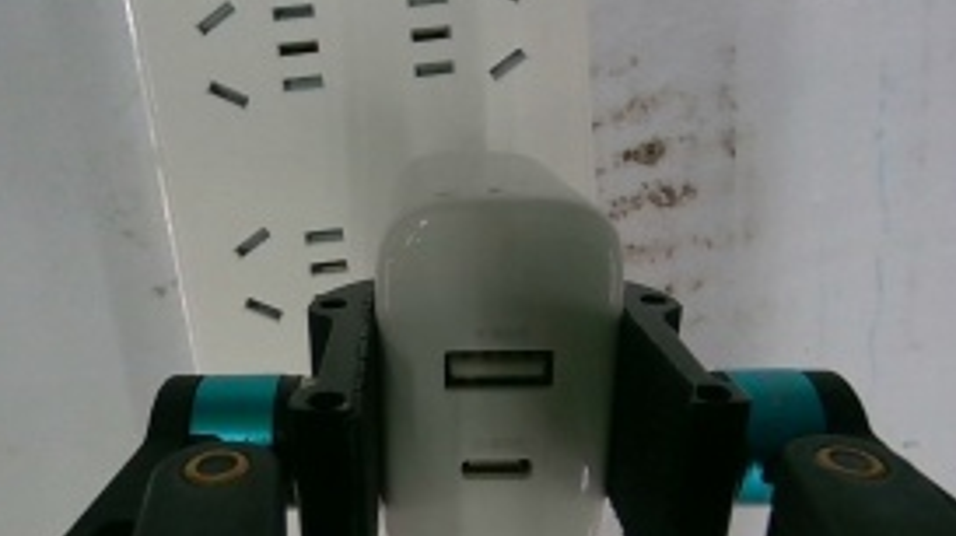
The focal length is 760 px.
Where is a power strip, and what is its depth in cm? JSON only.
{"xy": [355, 50], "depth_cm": 14.5}
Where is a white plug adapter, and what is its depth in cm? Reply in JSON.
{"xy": [499, 264], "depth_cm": 9.5}
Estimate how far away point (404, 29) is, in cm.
14.5
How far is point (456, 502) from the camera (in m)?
0.107
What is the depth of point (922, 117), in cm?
18.7
